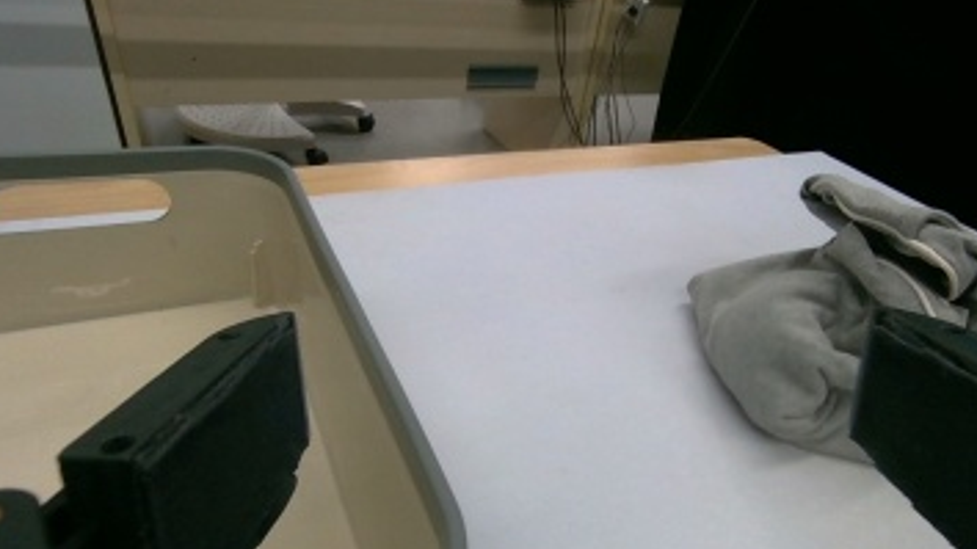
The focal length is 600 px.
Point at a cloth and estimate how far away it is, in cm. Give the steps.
Position in the image: (801, 321)
Endpoints: (741, 408), (954, 216)
Span in pixels = sqrt((954 - 741)^2 + (408 - 216)^2) = 287 px
True span ≈ 13.0 cm
Depth = focal length * true span / span in pixels = 600 * 13.0 / 287 = 27.2 cm
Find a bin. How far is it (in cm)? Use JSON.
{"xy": [373, 368], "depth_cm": 18.7}
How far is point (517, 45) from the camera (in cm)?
155.0
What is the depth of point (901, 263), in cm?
28.0
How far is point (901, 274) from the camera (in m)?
0.28
